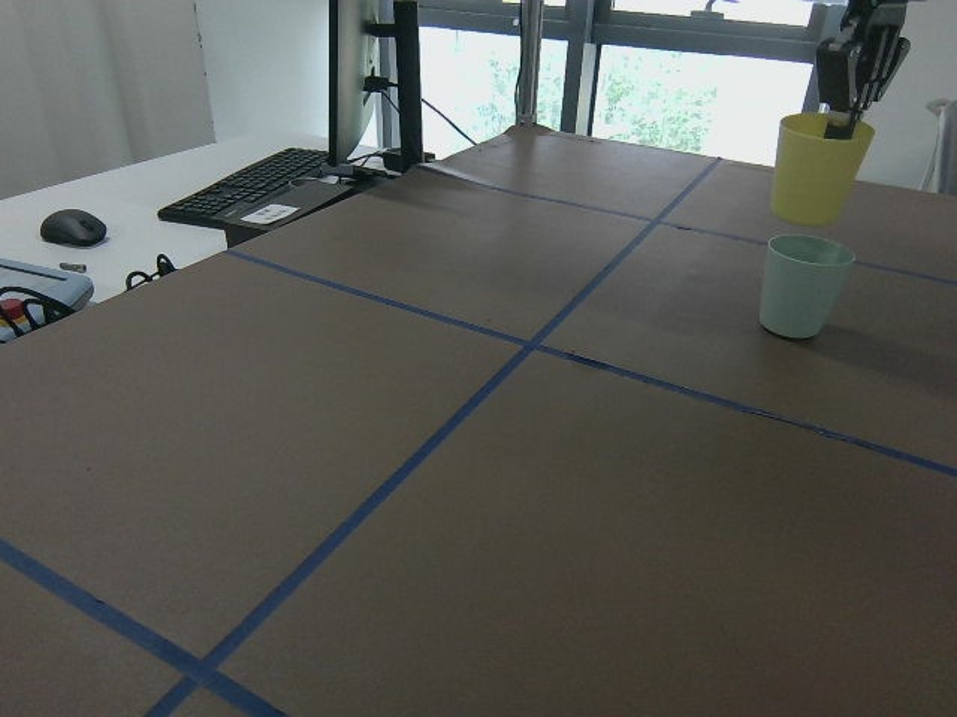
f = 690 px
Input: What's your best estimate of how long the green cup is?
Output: 106 mm
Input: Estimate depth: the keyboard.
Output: 1209 mm
